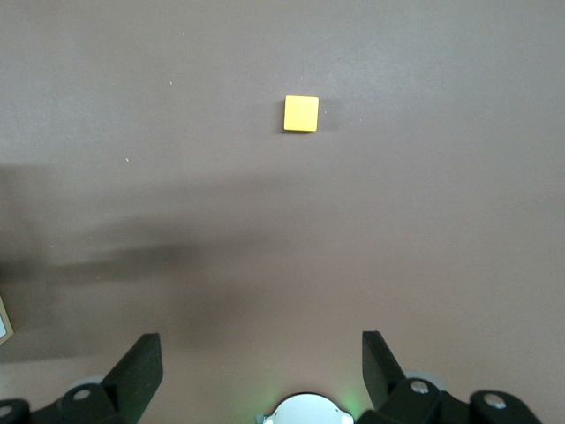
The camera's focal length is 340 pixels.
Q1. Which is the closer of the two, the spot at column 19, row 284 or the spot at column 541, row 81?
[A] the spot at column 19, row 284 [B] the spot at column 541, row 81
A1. B

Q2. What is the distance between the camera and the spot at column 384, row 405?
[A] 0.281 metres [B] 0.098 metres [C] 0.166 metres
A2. B

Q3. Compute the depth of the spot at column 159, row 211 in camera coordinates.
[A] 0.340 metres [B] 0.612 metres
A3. B

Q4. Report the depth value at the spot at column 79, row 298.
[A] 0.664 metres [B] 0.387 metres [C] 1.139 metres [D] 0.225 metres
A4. A

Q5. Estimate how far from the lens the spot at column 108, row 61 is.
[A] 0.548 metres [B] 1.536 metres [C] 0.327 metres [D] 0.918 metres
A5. A

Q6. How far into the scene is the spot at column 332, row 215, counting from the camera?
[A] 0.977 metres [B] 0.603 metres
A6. B

